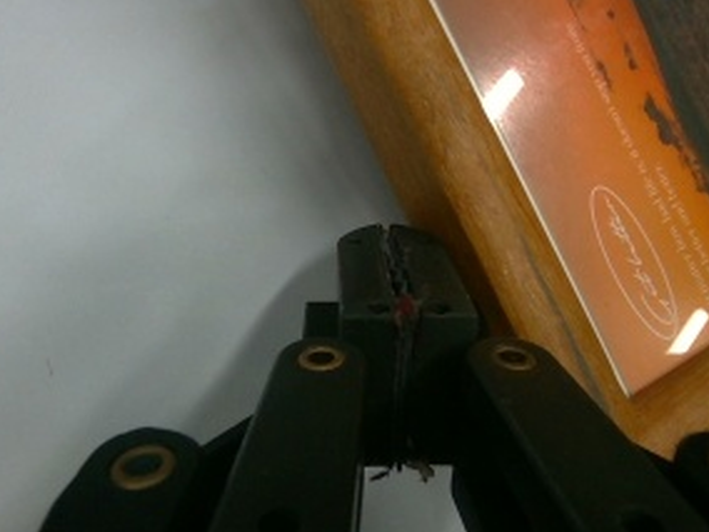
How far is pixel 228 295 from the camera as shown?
11.1 centimetres

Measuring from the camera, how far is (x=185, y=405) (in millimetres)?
102

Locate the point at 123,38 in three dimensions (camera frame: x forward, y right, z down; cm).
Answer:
(13.2, -5.8, -5.7)

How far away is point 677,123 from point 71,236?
126 mm

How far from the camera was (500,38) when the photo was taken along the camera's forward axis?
10.7 centimetres

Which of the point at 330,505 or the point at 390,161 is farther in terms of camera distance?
the point at 390,161

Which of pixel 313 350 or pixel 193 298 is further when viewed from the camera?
pixel 193 298

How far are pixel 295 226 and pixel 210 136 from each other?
0.100 feet

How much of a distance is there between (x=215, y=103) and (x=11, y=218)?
0.052m

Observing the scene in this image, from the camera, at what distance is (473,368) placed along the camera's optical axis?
0.239ft

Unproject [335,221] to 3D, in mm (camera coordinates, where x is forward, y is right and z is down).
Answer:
(121, -4, -10)

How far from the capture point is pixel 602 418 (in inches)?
2.49

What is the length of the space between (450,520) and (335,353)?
4.3cm

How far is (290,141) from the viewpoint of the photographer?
0.127 m

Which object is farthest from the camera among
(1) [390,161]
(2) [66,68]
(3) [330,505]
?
(2) [66,68]

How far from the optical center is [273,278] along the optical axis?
0.372 feet

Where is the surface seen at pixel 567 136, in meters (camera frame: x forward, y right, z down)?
(0.107, 0.041, -0.025)

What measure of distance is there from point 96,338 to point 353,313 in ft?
0.188

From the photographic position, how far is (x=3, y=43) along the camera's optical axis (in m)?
0.127

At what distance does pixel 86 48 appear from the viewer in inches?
5.11

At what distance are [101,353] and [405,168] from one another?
0.068 m

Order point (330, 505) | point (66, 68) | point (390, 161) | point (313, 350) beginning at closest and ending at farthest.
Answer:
point (330, 505)
point (313, 350)
point (390, 161)
point (66, 68)

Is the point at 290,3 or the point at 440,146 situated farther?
the point at 290,3
